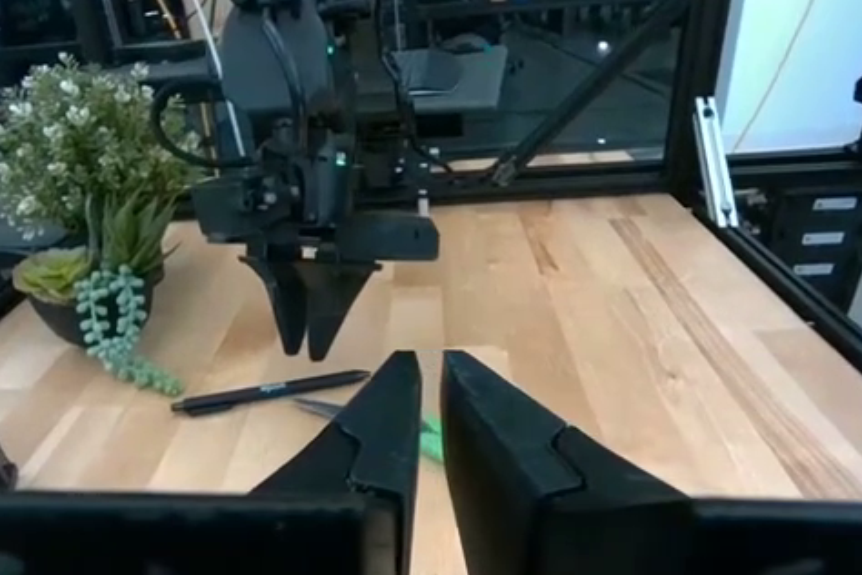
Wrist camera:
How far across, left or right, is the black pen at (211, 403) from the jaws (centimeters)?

12.9 left

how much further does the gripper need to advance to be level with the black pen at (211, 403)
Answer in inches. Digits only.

10.5

